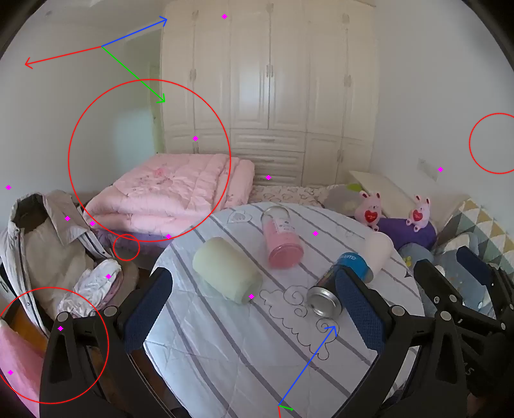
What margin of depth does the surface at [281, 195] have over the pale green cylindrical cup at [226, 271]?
How much farther the surface at [281, 195] is than the pale green cylindrical cup at [226, 271] from the camera: 127 centimeters.

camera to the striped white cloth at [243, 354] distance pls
The striped white cloth at [243, 354] sits 22 centimeters from the camera.

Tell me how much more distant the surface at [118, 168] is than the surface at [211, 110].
The depth of the surface at [118, 168] exceeds that of the surface at [211, 110] by 61 centimeters.

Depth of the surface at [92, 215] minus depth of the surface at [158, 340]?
With the surface at [158, 340] set to zero depth, the surface at [92, 215] sits at 69 centimeters.

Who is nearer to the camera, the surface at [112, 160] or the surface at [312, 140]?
Of the two, the surface at [112, 160] and the surface at [312, 140], the one nearest the camera is the surface at [312, 140].

